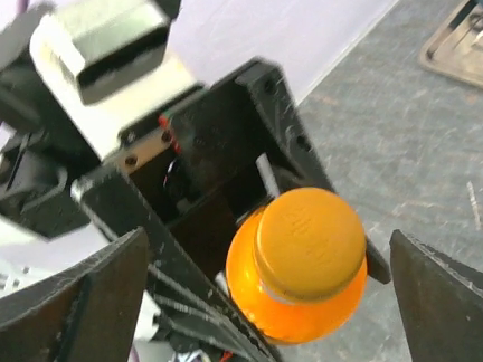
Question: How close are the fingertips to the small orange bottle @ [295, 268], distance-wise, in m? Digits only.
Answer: 0.013

